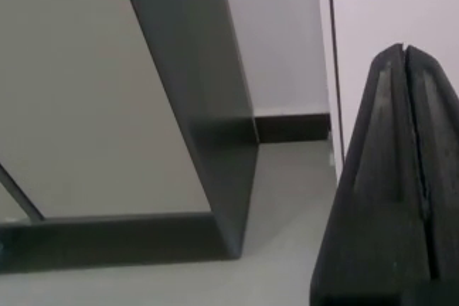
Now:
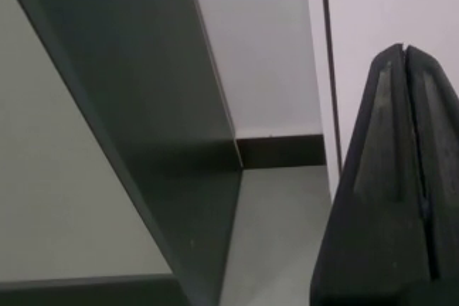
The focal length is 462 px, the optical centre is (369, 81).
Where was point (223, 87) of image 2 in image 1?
[245, 73]
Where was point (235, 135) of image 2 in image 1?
[253, 113]
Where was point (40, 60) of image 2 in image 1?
[138, 42]
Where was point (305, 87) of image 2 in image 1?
[312, 74]
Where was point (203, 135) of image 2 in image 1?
[232, 109]
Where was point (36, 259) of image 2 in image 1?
[110, 197]
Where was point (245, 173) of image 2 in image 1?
[261, 147]
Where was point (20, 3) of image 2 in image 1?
[130, 4]
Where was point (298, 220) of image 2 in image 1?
[305, 183]
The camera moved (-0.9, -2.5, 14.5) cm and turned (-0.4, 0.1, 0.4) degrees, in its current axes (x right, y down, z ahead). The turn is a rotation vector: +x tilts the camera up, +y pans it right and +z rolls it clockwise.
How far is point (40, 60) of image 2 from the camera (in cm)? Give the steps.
In image 1: (138, 42)
Lens distortion: too large to triangulate
Estimated depth ~ 30.1 cm
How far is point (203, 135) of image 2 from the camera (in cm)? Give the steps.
In image 1: (232, 109)
Lens distortion: small
Corrected for the turn = (232, 109) rotated by (0.4, -0.1, -0.4) degrees = (231, 107)
Disparity in x = 231 - 203 = 28 px
Pixels from centre = 231 - 369 = -138 px
Depth = (focal length * move right - pixels from centre * move ahead) / disparity = (462 * (-0.9) - (-138) * 14.5) / 28 = (-415.8 - (-2001)) / 28 = 1585.2 / 28 = 56.6 cm
